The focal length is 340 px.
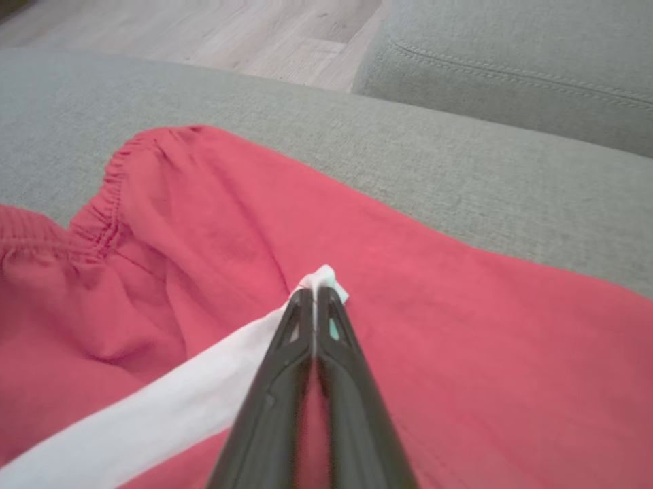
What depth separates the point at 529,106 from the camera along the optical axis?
11.73 inches

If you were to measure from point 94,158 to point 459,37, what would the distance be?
312 mm

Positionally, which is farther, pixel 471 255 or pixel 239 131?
pixel 239 131

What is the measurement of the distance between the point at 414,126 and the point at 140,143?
5.80 inches

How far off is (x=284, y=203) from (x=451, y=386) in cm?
8.5

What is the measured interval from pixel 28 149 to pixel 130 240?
147 mm

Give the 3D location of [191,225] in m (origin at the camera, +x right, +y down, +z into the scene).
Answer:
(-0.050, -0.007, 0.122)

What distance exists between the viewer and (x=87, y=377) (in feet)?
0.301

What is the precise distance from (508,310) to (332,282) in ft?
0.191

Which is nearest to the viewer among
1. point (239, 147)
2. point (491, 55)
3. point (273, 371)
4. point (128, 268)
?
point (273, 371)

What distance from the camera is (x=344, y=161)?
17.9 cm

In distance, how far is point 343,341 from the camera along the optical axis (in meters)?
0.079

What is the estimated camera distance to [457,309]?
0.110 meters

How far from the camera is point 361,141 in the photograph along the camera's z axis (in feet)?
0.630

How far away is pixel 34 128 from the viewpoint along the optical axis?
8.52 inches

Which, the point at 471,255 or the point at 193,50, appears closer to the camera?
the point at 471,255

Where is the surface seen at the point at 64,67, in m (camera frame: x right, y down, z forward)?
(-0.225, -0.153, 0.282)

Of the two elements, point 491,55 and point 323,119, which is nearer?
point 323,119

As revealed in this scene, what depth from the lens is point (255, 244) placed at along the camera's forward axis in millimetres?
121

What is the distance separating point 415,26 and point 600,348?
1.104ft

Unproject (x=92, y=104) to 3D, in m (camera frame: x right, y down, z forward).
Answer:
(-0.164, -0.098, 0.231)

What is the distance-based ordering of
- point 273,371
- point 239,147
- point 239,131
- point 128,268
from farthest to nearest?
point 239,131 > point 239,147 > point 128,268 > point 273,371

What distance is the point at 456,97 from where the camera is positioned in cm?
31.7
